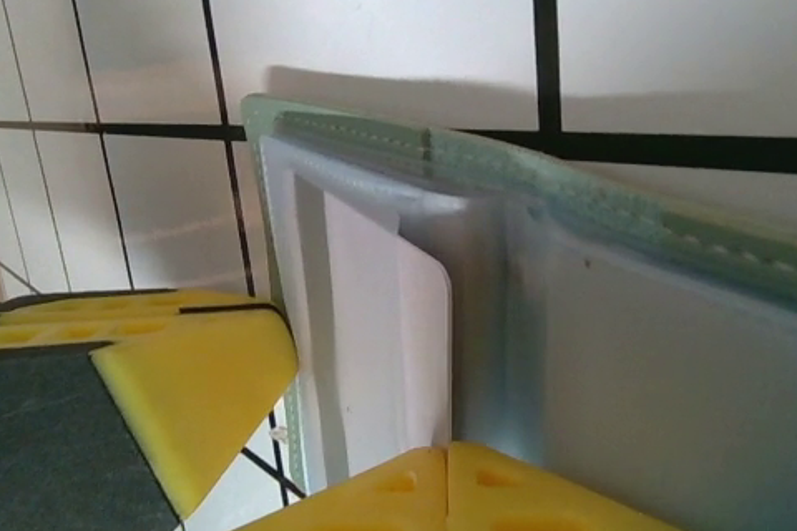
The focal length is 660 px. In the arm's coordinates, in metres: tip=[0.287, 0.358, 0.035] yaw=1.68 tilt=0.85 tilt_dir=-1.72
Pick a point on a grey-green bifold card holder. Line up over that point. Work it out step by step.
Grey-green bifold card holder: pixel (752, 384)
Spot straight below the gripper: (522, 439)
Gap right in the image ≈ 0.034 m
Gap up in the image ≈ 0.021 m
Image right, in the arm's axes = (cos(yaw), sin(yaw)) = (cos(1.68), sin(1.68)) = (-0.109, 0.994)
Image up, in the arm's axes = (-sin(yaw), cos(yaw)) = (-0.994, -0.109)
Move = gap right · image right + gap up · image up = 0.034 · (-0.109, 0.994) + 0.021 · (-0.994, -0.109) = (-0.025, 0.032) m
Goal = tip + move = (0.287, 0.358) + (-0.025, 0.032) = (0.262, 0.390) m
Length of the move = √((-0.025)² + 0.032²) = 0.041 m
Lined up already (within 0.02 m)? 0.041 ≥ 0.02, so no
